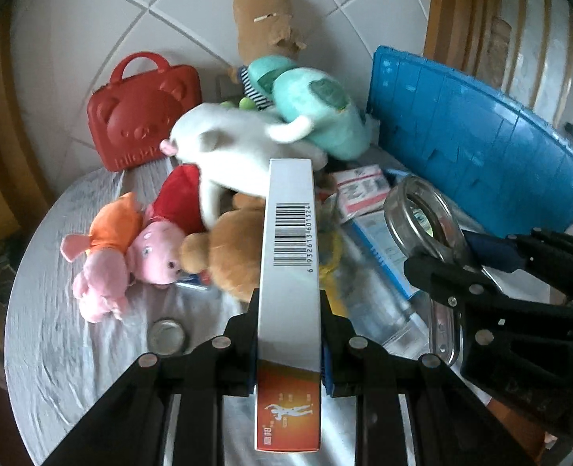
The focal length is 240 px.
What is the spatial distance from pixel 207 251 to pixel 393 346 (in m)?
0.243

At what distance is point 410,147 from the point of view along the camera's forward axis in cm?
51.0

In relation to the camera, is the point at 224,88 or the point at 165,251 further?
the point at 224,88

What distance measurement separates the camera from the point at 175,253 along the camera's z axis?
26.5cm

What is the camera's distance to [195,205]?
32.3 cm

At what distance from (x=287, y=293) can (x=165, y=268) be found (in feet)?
0.735

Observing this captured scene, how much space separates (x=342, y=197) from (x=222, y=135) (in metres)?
0.206

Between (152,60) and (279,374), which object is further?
(152,60)

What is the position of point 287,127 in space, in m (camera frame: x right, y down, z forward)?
(0.002, -0.131, 0.283)

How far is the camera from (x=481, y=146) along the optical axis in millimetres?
338

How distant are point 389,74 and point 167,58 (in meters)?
0.571

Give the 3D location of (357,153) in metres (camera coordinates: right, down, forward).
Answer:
(0.118, -0.133, 0.381)

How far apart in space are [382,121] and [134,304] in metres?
0.649

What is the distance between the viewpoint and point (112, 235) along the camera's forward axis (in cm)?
27.1

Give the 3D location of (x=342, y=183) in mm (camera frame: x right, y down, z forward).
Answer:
(90, -80, 383)

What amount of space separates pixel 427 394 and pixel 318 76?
35.3 cm

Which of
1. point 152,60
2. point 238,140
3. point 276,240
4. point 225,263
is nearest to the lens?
point 276,240

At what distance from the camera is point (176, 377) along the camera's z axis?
0.063m

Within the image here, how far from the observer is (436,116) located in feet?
1.306

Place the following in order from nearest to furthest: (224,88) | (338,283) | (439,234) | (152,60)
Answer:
(439,234)
(338,283)
(152,60)
(224,88)

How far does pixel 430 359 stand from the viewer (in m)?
0.062

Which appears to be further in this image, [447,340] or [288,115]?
[288,115]

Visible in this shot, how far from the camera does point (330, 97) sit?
0.291m
